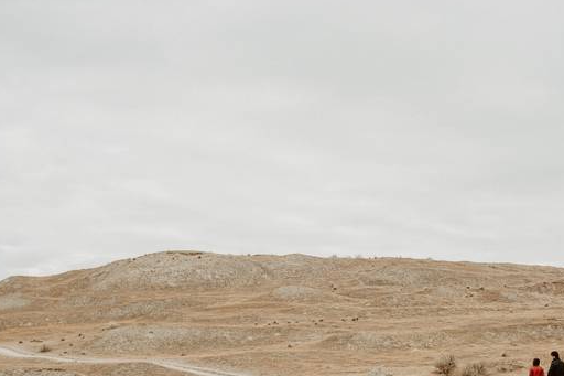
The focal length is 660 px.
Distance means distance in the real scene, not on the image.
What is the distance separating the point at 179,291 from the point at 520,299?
3748cm

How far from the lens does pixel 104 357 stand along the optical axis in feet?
153

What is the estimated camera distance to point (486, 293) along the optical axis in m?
64.0

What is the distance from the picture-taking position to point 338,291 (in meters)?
70.5

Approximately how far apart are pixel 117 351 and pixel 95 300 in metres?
28.6

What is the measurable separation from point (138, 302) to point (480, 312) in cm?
3534

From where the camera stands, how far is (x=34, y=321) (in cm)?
7072

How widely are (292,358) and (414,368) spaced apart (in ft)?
31.2

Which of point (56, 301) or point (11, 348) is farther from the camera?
point (56, 301)

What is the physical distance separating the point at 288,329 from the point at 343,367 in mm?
12928

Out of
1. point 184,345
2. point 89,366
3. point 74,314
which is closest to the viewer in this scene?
point 89,366

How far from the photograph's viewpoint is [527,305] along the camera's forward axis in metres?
59.5

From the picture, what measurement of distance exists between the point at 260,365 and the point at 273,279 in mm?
38841

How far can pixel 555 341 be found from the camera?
40905 mm

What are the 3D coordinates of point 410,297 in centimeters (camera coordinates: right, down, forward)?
(1284, 1094, 6422)

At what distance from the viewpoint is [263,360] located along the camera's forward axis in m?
41.5

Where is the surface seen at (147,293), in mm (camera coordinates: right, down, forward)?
(-15201, 12130, 75326)

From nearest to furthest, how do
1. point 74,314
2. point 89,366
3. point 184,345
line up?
1. point 89,366
2. point 184,345
3. point 74,314

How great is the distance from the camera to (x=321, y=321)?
55.5 m

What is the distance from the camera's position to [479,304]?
195 ft

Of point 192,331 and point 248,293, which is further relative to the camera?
point 248,293

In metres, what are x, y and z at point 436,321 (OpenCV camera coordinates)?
(12.40, 10.70, 51.10)

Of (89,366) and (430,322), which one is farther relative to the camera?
(430,322)
